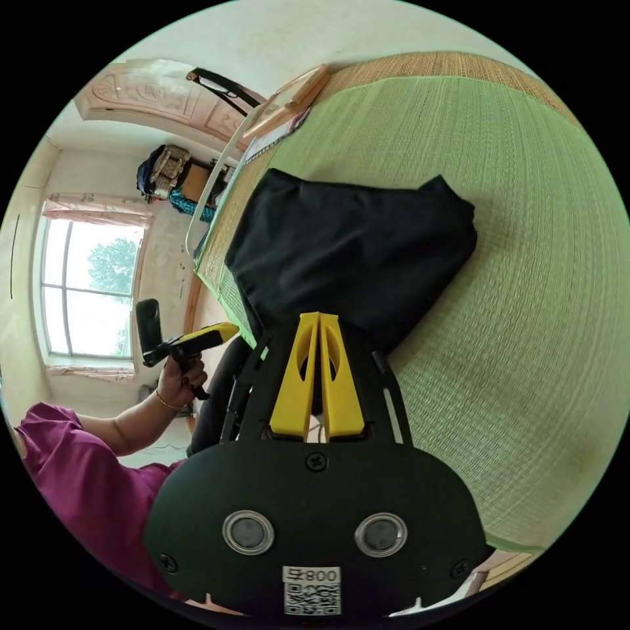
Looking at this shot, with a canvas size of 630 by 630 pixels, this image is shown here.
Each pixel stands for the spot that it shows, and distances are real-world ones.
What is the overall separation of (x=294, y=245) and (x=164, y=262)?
3.869 meters

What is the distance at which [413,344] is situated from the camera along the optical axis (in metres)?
0.228

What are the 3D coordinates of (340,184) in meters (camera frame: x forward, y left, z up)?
(0.280, -0.041, 0.246)

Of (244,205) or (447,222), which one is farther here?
(244,205)

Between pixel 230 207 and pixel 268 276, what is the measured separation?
2.126 feet

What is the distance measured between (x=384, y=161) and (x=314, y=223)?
0.638 ft

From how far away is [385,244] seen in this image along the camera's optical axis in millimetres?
234

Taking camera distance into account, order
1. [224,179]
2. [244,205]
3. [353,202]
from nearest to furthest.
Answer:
[353,202]
[244,205]
[224,179]

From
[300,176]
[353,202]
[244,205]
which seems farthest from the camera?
[244,205]

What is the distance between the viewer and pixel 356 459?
0.150 ft

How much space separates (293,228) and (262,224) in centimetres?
11.4

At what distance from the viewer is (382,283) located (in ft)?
0.788

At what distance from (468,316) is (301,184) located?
0.395m

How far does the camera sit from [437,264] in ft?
0.645

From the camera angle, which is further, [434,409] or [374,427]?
[434,409]

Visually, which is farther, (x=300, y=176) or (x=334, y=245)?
(x=300, y=176)

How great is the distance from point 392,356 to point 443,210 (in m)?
0.207

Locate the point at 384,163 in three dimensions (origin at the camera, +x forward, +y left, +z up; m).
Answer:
(0.268, -0.128, 0.305)

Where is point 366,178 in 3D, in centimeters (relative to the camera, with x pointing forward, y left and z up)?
(29.4, -9.5, 28.1)

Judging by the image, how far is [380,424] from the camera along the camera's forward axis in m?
0.061

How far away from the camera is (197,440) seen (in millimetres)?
410

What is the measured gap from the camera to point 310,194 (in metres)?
0.325

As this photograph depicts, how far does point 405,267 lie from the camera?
0.722 feet
